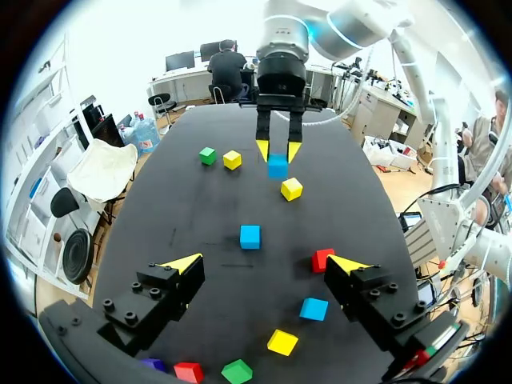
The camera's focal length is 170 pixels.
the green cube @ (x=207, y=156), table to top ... 3.0 cm.
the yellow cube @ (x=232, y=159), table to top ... 3.0 cm.
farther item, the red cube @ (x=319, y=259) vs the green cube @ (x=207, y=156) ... The green cube.
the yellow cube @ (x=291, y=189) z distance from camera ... 32.1 cm.
